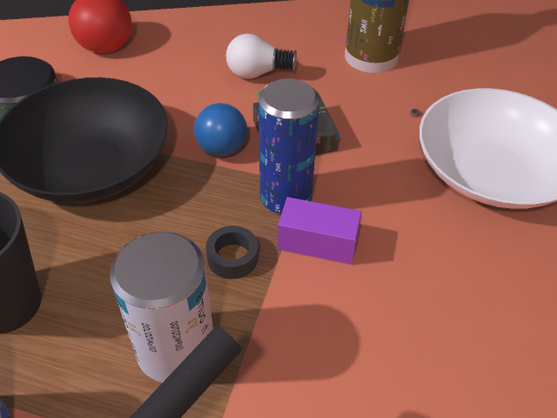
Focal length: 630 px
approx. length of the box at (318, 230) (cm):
7.3
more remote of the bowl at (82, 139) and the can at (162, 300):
bowl
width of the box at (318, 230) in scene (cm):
5.0
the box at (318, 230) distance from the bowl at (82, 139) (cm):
29.7
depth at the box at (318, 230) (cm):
57.0
